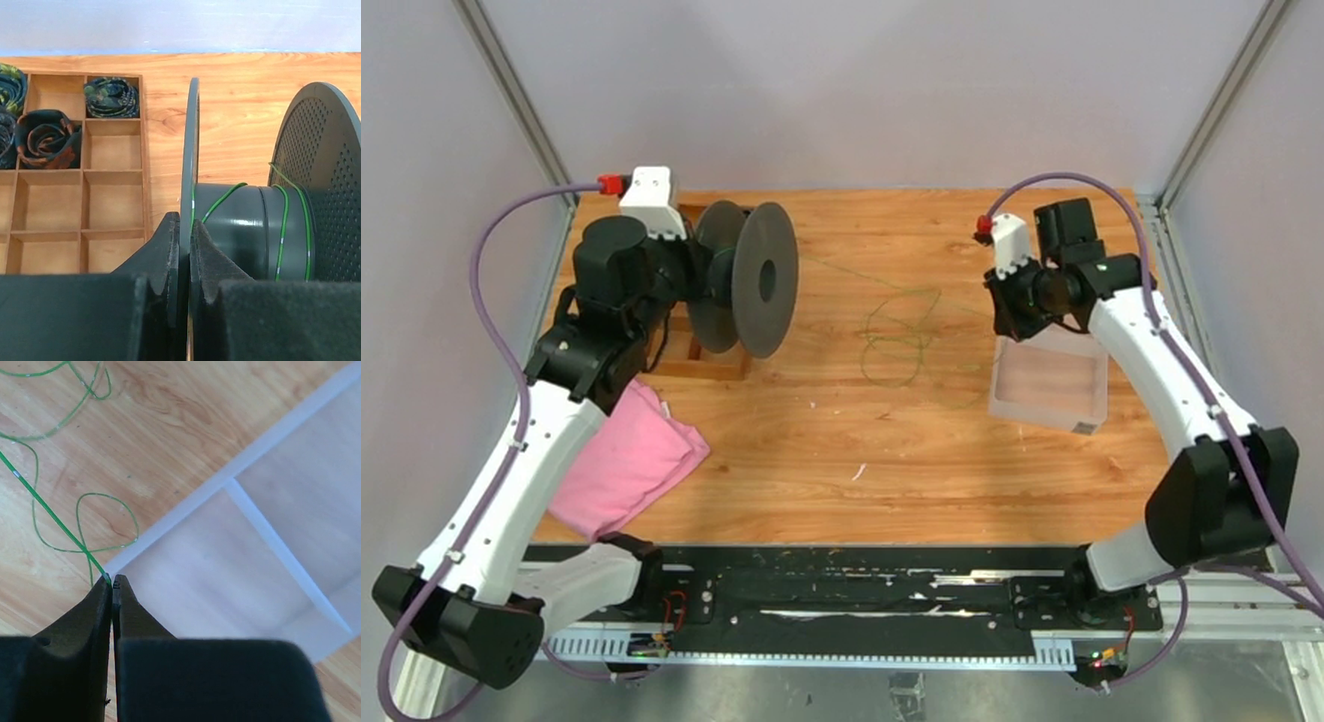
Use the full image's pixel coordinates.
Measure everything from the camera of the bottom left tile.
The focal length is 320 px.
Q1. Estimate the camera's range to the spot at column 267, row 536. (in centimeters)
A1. 32.2

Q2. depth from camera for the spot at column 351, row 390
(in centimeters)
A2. 29.9

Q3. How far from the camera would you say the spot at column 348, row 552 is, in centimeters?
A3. 33.6

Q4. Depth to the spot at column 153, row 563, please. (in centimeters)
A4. 31.4

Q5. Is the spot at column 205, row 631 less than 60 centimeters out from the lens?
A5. Yes.

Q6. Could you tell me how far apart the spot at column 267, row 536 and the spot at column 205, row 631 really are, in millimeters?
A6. 113

